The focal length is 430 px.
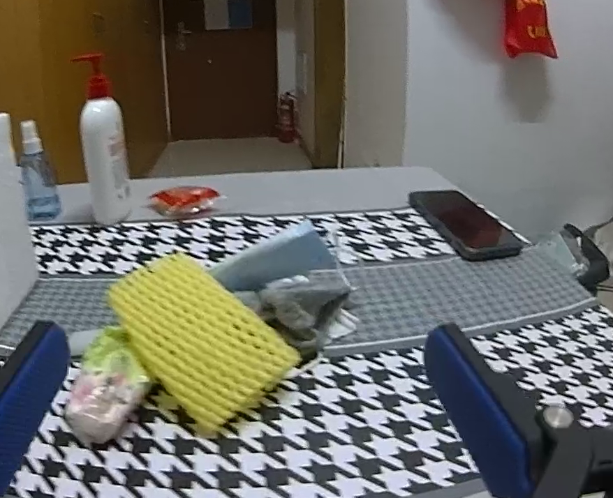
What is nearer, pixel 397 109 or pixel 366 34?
pixel 397 109

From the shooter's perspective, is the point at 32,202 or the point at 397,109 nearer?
the point at 32,202

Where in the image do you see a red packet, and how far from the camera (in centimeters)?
(186, 199), 48.1 centimeters

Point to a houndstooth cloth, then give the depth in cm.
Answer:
(315, 440), 22.6 cm

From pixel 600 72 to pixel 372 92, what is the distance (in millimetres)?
1058

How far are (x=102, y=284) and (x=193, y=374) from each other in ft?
0.590

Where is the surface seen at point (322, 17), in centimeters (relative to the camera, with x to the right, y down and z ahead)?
(14.9, -152.3, 255.2)

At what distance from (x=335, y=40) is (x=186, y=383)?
2805 mm

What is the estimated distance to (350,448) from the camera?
0.727 feet

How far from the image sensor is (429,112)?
1.395 m

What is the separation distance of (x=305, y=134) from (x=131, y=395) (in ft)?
10.923

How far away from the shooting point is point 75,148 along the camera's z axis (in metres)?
1.595

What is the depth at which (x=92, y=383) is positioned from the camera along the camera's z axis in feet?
0.702

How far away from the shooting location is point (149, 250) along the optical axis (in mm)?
420

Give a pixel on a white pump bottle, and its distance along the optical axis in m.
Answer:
(105,161), 0.432 m

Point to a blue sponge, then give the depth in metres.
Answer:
(280, 259), 0.305 metres

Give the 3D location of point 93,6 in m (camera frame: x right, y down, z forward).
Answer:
(-1.009, -1.172, 1.644)

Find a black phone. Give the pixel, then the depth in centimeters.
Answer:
(465,224), 45.9 centimeters

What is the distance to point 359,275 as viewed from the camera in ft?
1.270

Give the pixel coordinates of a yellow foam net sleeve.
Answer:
(207, 339)

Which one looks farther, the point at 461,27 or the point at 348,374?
the point at 461,27

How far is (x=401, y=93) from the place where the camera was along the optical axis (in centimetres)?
140.8

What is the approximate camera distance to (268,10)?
343.6 centimetres
